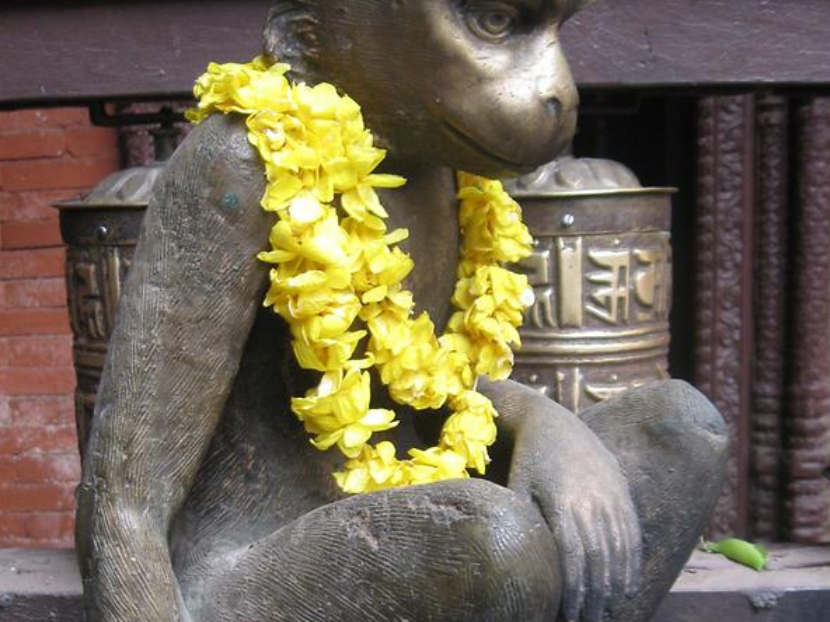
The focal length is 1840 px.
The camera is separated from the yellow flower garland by 114.1 cm.
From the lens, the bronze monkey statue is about 106.1 cm away.
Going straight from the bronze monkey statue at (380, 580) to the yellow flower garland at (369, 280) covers 19.8 cm.
